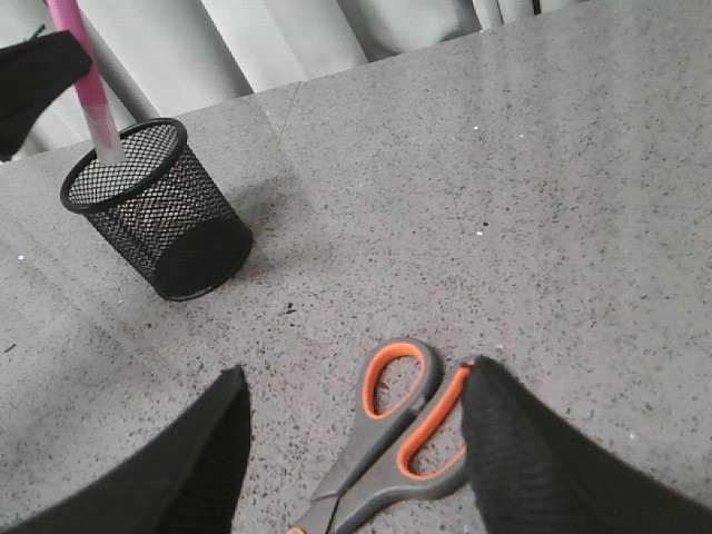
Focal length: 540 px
what is distance of the spot at column 118, row 314 to the camera
Tell me briefly. -> Looks like 0.40 m.
What's the range from the camera to the spot at column 142, row 45? Tell me briefly. -> 0.57 m.
What distance separates the spot at column 501, row 405 from the camera? Tell me briefly. -> Somewhere near 0.09 m.
What is the true 3D distance from the spot at column 166, row 339 to the spot at column 142, row 45? Tell me briefly. -> Around 0.35 m, point to point.
Is the spot at column 397, row 110 at less than 1 m from the camera? Return a boolean. -> true
